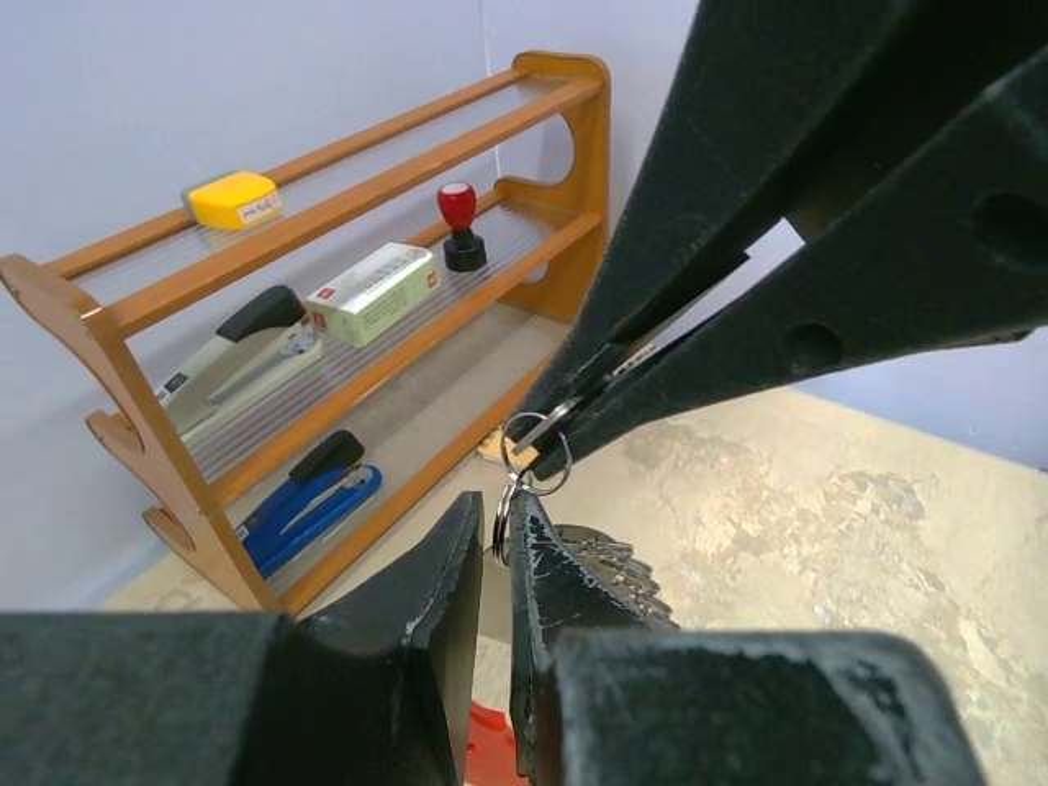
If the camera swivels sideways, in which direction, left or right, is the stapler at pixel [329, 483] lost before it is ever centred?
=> right
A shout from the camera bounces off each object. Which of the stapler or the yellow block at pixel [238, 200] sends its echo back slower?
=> the stapler
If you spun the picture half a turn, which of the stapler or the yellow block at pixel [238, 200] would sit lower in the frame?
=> the yellow block
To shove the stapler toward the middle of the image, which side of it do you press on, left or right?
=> left
